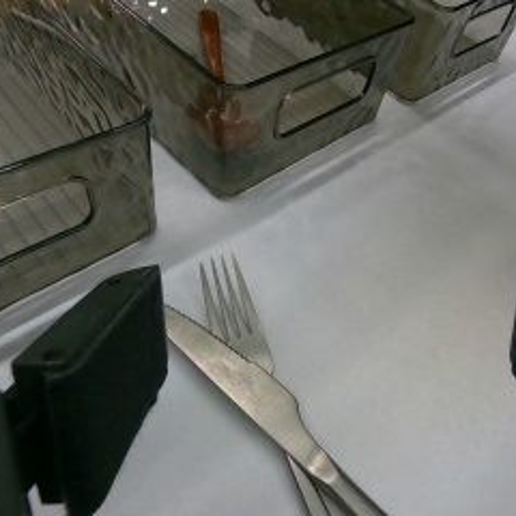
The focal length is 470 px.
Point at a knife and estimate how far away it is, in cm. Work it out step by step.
Location: (248, 383)
Edges: (260, 425), (290, 394)
Span in the image = sqrt((290 - 260)^2 + (425 - 394)^2) = 43 px
Real span: about 1.9 cm
Distance from the camera = focal length * real span / span in the image = 470 * 1.9 / 43 = 20.8 cm
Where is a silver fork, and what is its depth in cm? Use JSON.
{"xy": [235, 325], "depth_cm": 22.8}
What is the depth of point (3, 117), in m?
0.28
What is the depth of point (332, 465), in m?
0.20
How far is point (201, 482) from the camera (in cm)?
18.5
